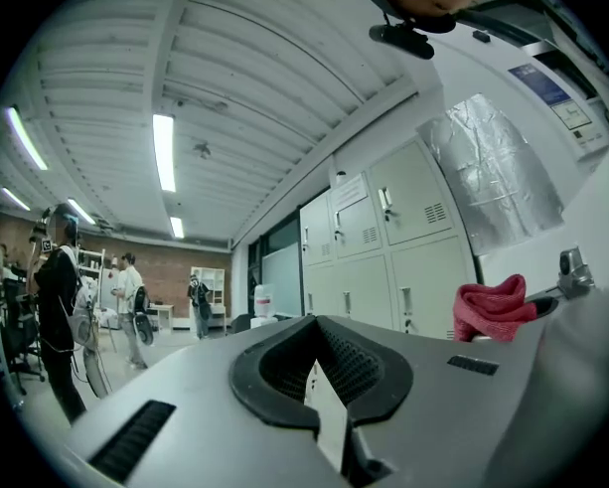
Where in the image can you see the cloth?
[491,307]

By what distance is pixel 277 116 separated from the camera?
128.9 centimetres

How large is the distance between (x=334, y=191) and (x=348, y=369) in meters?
0.92

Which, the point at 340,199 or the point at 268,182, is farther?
the point at 268,182

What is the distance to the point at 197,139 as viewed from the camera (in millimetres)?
1380

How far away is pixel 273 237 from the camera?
3408 mm

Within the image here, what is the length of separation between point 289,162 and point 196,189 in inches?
67.93

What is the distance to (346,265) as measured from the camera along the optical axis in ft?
2.45

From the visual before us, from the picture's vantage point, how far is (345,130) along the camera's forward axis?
1.34m

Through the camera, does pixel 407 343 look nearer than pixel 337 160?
Yes

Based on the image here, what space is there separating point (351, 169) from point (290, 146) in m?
0.87

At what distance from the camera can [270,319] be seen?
1882mm

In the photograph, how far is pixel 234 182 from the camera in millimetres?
2254

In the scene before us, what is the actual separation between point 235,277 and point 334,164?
379.4 centimetres

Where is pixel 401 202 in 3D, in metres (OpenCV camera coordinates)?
(0.405, -0.175, 0.546)

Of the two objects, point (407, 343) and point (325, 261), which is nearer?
point (407, 343)

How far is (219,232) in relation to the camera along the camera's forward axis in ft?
13.71

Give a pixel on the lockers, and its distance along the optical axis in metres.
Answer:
(387, 246), 0.580 metres

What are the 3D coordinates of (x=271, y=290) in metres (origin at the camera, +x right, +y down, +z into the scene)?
(-0.463, 0.658, 2.050)
